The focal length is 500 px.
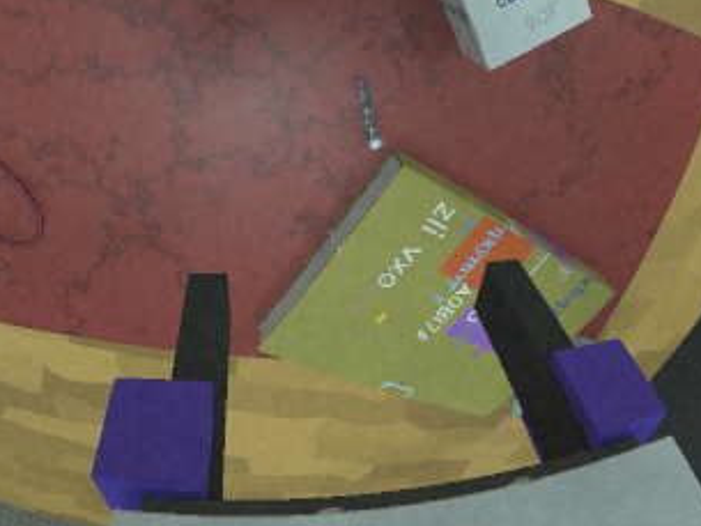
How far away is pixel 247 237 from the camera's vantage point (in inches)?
10.68

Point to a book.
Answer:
(419, 290)

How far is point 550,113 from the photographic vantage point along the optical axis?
25.7 centimetres

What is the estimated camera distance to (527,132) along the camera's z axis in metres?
0.262

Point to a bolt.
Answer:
(368,115)

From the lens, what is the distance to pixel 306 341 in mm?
300

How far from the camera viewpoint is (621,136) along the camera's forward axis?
0.909 ft
